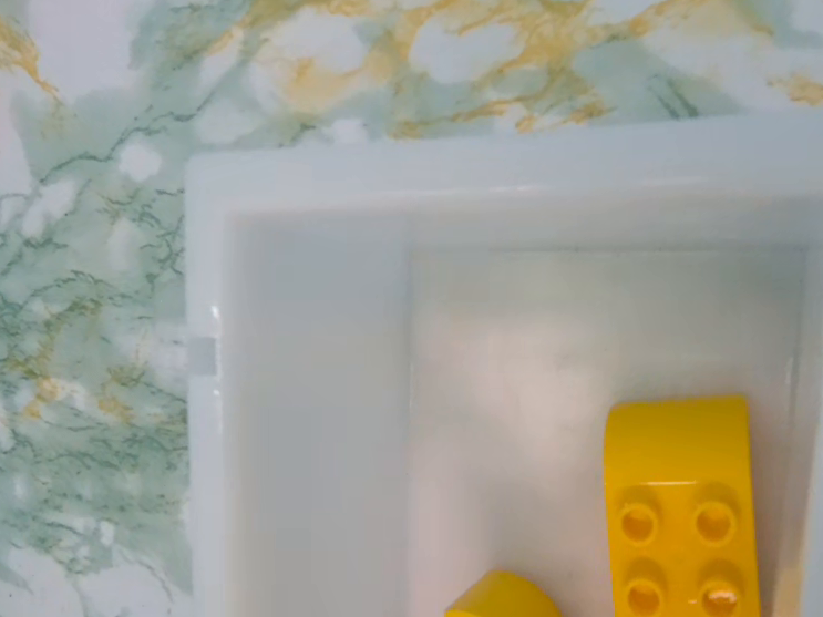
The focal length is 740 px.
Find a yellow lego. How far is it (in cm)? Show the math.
Pixel: (674, 444)
Opposite edges: (609, 547), (754, 537)
Span in the image = √((754 − 609)² + (547 − 537)²) = 145 px
True span ≈ 3.1 cm
Distance = focal length × true span / span in the image = 740 × 3.1 / 145 = 15.8 cm
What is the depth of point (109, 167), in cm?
25.2
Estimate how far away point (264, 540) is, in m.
0.169
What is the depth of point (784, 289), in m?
0.171
